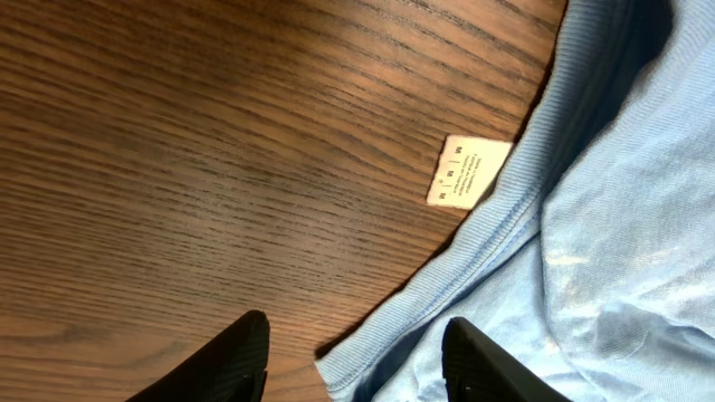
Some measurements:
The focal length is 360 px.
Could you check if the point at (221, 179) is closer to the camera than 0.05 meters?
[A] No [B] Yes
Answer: [A]
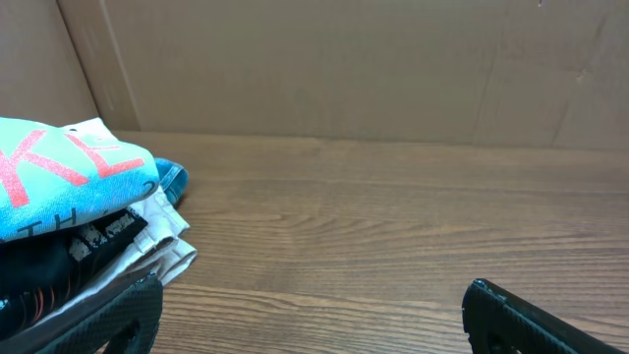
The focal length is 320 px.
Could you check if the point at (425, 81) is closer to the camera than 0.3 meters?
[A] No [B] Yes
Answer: [A]
